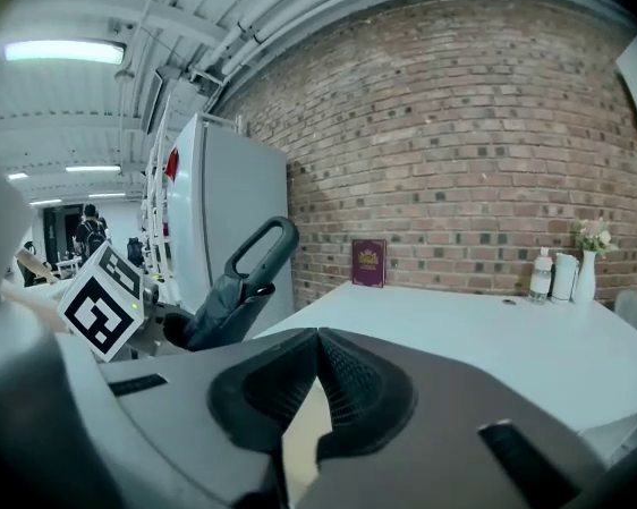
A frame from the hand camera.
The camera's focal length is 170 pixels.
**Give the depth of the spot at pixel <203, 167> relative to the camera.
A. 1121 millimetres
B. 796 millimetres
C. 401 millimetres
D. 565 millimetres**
D

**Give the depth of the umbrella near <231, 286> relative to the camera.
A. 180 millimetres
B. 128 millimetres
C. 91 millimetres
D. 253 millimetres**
A

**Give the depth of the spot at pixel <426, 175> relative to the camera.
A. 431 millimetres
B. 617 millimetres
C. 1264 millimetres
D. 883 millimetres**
B

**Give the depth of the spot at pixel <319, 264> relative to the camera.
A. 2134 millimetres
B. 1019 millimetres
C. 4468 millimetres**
B

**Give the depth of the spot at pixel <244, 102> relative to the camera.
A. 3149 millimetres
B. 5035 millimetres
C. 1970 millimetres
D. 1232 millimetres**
D

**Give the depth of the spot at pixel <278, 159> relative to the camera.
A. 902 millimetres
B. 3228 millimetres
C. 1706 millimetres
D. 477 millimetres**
A

